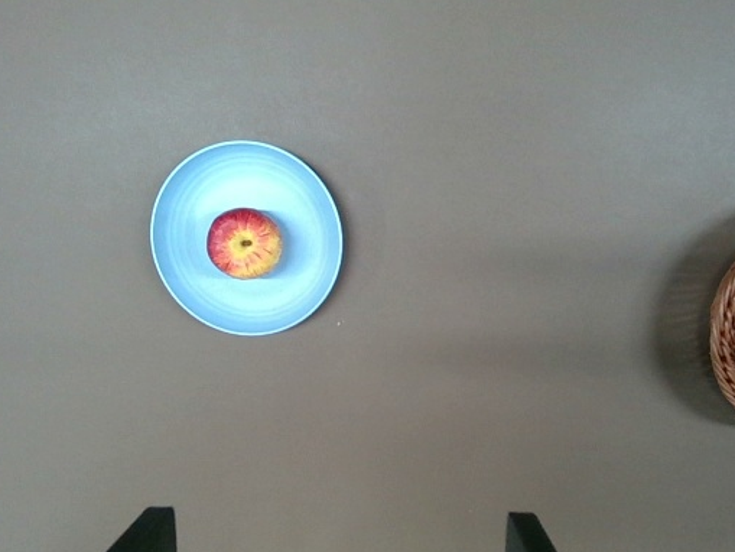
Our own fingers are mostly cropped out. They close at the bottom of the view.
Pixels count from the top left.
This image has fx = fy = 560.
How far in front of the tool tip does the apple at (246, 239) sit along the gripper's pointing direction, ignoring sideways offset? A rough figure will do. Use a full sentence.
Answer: Along where the gripper points, the separation between its tips and the apple at (246, 239) is 0.38 meters.
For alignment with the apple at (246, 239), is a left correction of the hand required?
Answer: Yes.
